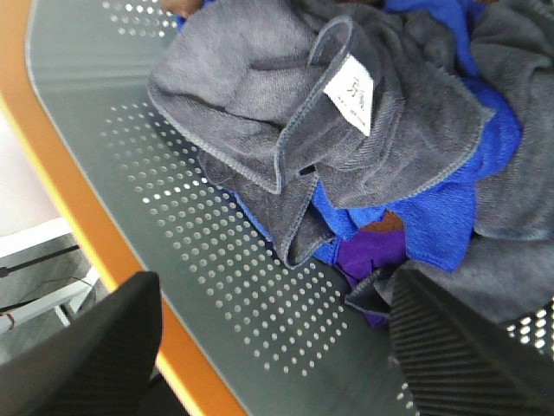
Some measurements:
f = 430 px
In the depth comparison of the blue cloth at 433,225 and the purple cloth at 373,255, the closer one is the blue cloth.
The additional distance from the camera to the basket at 216,260, beyond the towel at 251,95, is 50 mm.
The distance from the blue cloth at 433,225 to the purple cloth at 373,255 is 81 mm.
The estimated depth of the point at 281,395 from the camera is 275 mm.
distance from the basket at 216,260 to the towel at 251,95 is roughly 125 mm
